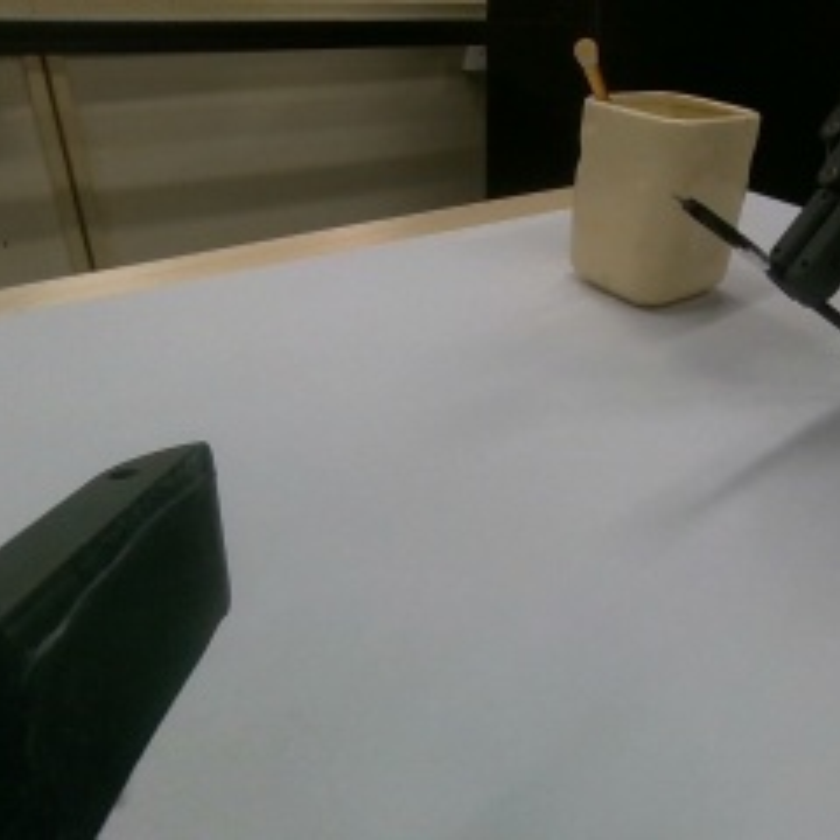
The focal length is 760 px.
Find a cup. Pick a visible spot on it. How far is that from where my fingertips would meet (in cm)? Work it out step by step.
Where the fingertips would meet: at (569, 471), depth ~ 11.4 cm
Cup: at (656, 197), depth ~ 42.2 cm
Forward = object depth - fingertip depth = 42.2 - 11.4 = 30.8 cm
Right of the fingertips ~ 7.4 cm
Down from the fingertips ~ -13.2 cm
Distance = sqrt(forward**2 + right**2 + down**2) = sqrt(30.8**2 + 7.4**2 + (-13.2)**2) = 34.3 cm
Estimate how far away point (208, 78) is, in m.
1.435
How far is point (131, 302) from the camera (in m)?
0.423
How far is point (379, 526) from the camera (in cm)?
27.7
